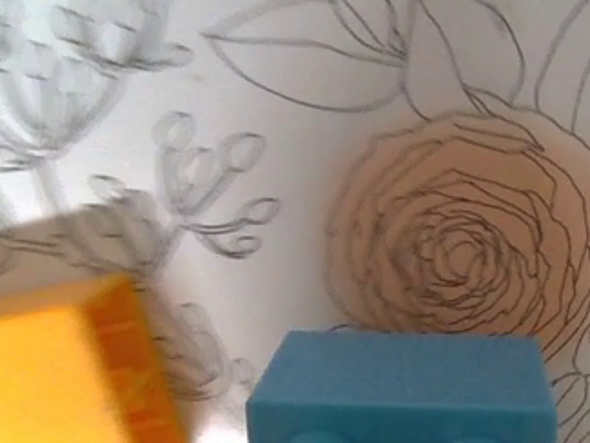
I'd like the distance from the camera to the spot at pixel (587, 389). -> Looks like 3.8 inches.
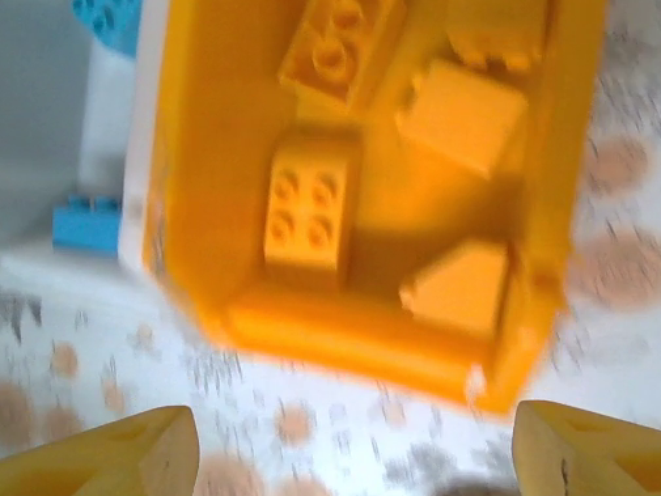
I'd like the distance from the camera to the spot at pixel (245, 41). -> Looks like 7.1 inches.
